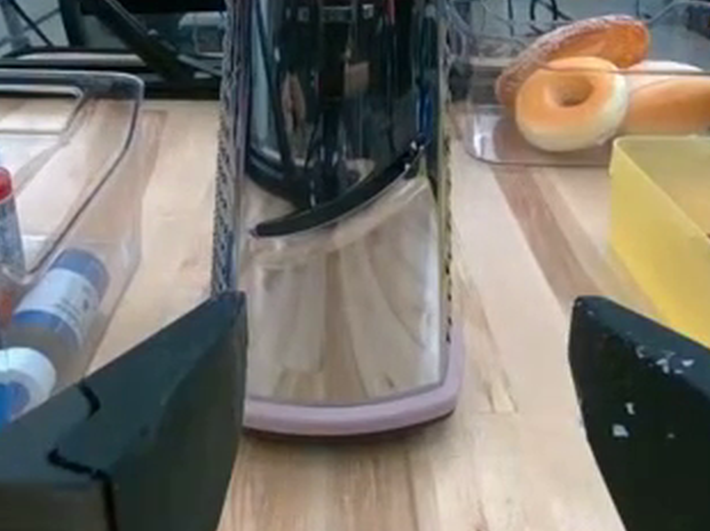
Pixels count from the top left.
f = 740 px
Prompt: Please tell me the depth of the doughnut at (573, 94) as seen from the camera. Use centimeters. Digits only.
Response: 60.8

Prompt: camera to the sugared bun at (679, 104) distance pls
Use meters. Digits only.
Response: 0.605

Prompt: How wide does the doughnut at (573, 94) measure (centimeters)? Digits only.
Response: 8.6

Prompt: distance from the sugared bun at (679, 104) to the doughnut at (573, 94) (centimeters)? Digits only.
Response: 8.6

